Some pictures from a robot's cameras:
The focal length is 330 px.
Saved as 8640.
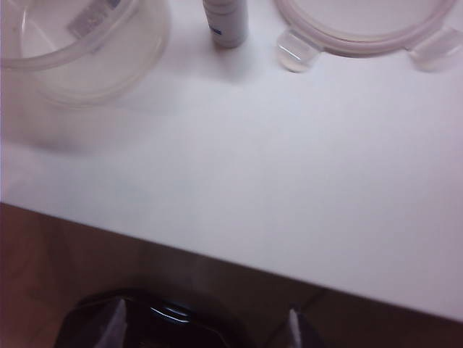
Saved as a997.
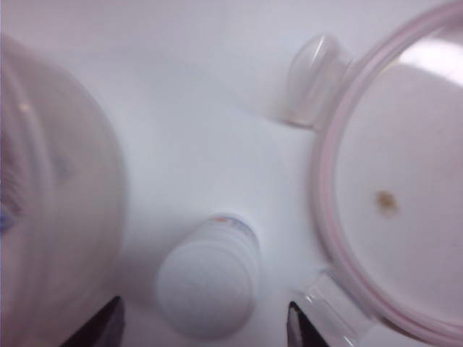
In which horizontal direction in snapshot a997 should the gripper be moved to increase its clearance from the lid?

left

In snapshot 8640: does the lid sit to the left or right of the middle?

right

